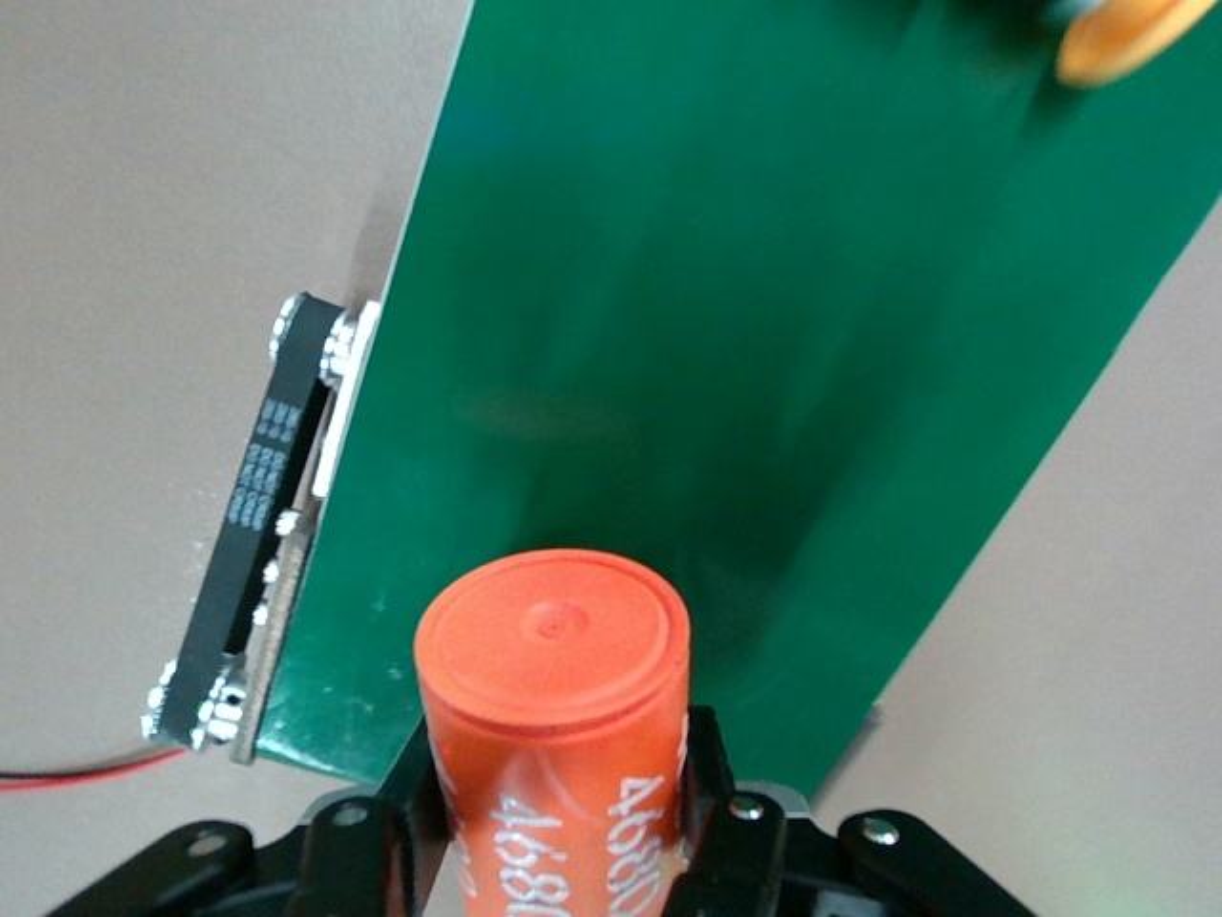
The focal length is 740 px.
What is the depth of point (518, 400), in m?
0.16
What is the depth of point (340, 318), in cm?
18.4
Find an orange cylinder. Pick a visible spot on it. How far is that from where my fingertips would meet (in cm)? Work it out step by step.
Where the fingertips would meet: pixel (570, 746), depth ≈ 16.4 cm
Orange cylinder: pixel (554, 650), depth ≈ 11.6 cm
Ahead = object depth − fingertip depth = 11.6 − 16.4 = -4.8 cm
Right of the fingertips ≈ 0.1 cm
Down from the fingertips ≈ -3.3 cm
Total distance = √(ahead² + right² + down²) = √((-4.8)² + 0.1² + (-3.3)²) = 5.8 cm
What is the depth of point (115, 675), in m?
0.27
